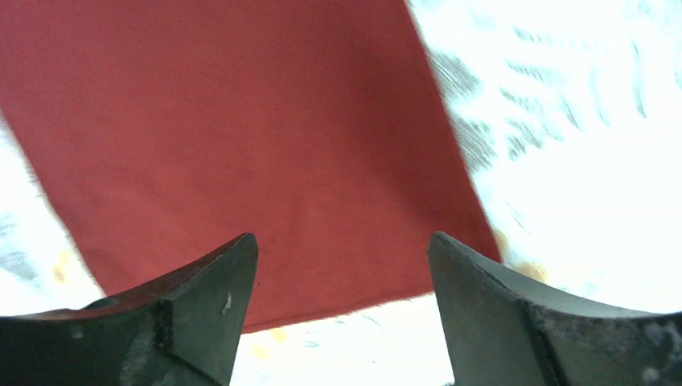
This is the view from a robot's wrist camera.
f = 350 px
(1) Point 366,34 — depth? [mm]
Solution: roughly 247 millimeters
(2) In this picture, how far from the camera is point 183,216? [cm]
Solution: roughly 36.3 centimeters
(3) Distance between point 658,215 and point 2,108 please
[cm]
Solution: roughly 64.2 centimeters
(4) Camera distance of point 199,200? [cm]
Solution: roughly 34.9 centimeters
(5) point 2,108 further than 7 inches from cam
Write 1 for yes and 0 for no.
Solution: 1
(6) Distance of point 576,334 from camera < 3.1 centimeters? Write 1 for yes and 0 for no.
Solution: 0
